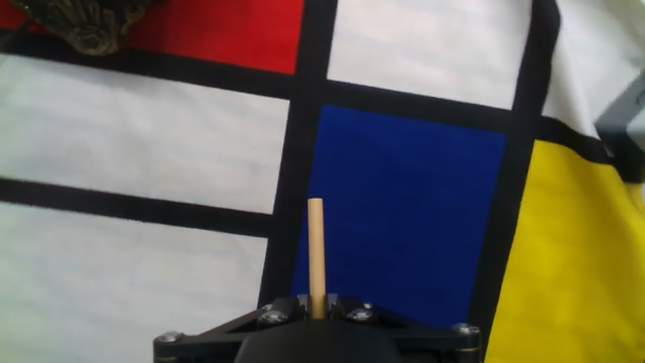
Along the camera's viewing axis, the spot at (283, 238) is 15.3 in out.
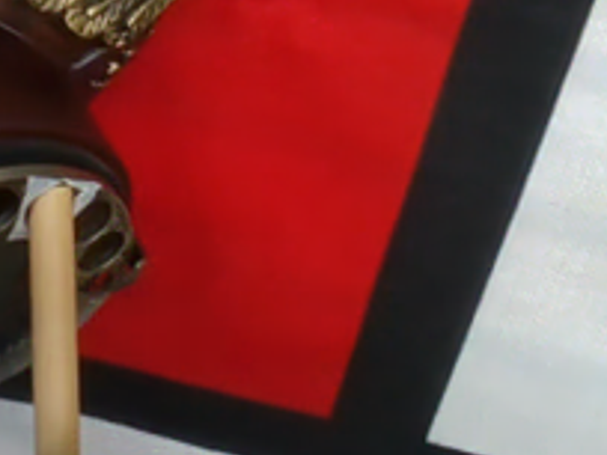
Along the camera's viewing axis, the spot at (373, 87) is 13.2 in out.
